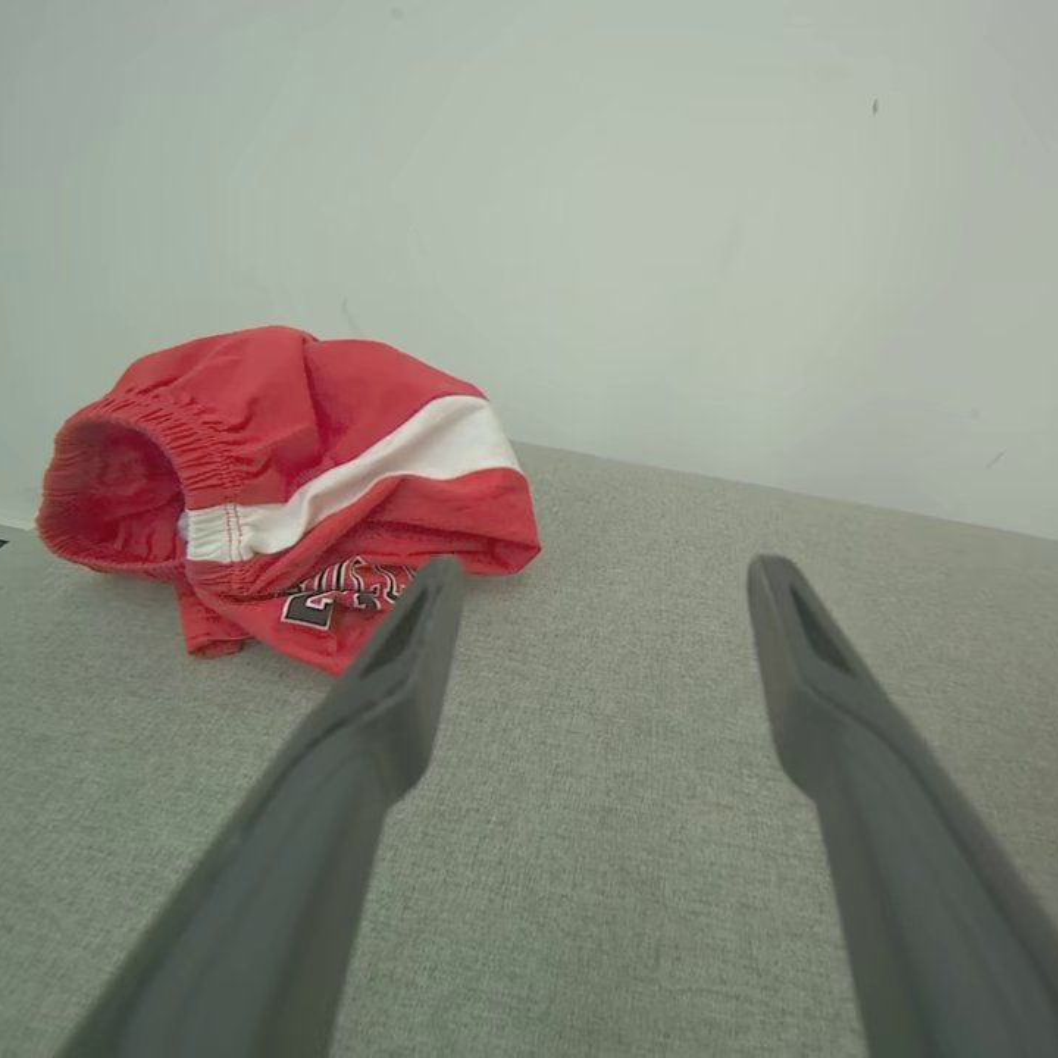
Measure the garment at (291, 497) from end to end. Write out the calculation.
True size ≈ 18.0 cm
Edge pixels: (50, 465), (536, 530)
Size in pixels = sqrt((536 - 50)^2 + (530 - 465)^2) = 490 px
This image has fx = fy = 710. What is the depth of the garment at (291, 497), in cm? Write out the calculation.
Distance from the camera = focal length * true size / size in pixels = 710 * 18.0 / 490 = 26.1 cm
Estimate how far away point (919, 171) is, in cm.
52.6
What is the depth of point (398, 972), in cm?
18.5
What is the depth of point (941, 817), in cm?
6.8
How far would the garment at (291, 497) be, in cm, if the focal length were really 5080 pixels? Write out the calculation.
Distance from the camera = focal length * true size / size in pixels = 5080 * 18.0 / 490 = 186.6 cm
